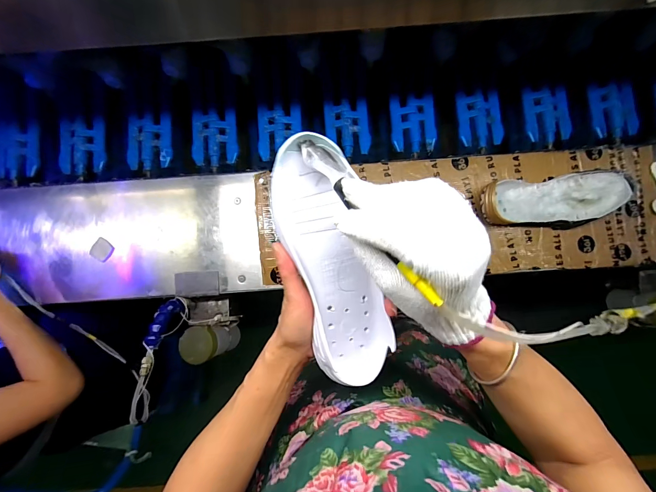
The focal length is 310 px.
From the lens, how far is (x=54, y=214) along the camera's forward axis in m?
0.63

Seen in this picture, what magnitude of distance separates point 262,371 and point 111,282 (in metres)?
0.48

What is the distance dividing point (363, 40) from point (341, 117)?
0.512ft

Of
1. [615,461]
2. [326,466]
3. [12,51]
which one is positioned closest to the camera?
[326,466]

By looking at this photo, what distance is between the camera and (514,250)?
2.015 feet

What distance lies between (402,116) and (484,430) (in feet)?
1.88

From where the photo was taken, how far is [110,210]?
62.6 centimetres

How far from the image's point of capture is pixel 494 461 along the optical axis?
0.20m

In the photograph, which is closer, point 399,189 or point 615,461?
point 399,189

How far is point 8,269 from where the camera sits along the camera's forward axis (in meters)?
0.61

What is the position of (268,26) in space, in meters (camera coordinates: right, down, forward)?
(-0.122, -0.445, 0.633)

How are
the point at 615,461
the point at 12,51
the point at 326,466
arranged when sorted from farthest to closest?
1. the point at 12,51
2. the point at 615,461
3. the point at 326,466

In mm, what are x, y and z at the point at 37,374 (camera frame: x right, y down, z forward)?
(-505, 224, 551)

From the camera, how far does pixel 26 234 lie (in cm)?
62.7

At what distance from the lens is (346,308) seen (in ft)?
1.05

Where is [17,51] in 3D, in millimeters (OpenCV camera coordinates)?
(-606, -380, 612)

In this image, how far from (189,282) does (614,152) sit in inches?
34.73

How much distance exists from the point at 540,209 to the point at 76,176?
0.95 metres

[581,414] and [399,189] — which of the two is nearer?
[399,189]

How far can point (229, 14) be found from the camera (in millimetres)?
621

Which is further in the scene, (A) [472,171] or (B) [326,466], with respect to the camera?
(A) [472,171]

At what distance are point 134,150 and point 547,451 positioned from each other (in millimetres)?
829

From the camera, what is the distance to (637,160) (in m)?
0.62
